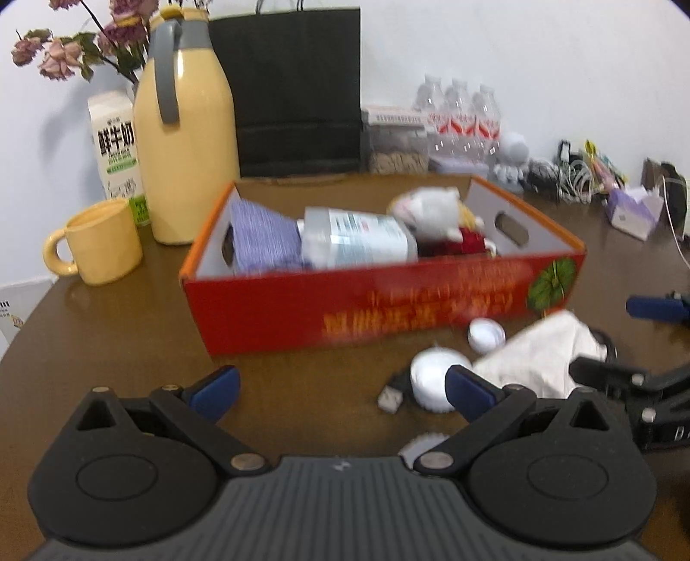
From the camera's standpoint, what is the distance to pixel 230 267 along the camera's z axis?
272 mm

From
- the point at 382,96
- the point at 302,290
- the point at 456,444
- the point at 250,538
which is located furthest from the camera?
the point at 382,96

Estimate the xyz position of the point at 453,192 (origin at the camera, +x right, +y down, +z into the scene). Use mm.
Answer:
(99, -86, 270)

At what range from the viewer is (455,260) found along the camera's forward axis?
0.202 metres

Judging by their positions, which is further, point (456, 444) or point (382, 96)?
point (382, 96)

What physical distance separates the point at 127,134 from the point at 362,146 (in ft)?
1.269

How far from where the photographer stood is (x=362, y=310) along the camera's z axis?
0.213m

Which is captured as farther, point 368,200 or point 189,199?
point 368,200

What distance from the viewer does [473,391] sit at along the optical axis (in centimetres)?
10.8

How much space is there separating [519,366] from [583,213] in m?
0.572

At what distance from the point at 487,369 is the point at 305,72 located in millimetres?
466

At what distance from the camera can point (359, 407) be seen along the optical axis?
189mm

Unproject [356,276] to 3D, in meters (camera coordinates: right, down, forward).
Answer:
(0.008, -0.007, 0.195)

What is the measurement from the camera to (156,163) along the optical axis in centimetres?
31.8

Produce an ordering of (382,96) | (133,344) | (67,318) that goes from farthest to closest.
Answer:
1. (382,96)
2. (67,318)
3. (133,344)

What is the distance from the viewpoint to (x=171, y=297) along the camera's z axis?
28.5 centimetres

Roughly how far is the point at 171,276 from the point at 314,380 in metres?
0.213

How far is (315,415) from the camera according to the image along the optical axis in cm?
18.4

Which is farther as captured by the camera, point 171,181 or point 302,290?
point 171,181

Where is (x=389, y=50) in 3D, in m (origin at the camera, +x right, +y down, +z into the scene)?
(0.090, -0.457, 0.492)

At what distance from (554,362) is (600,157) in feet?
2.730

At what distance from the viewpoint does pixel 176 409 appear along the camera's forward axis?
0.254 ft

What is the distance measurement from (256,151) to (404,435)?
458 mm
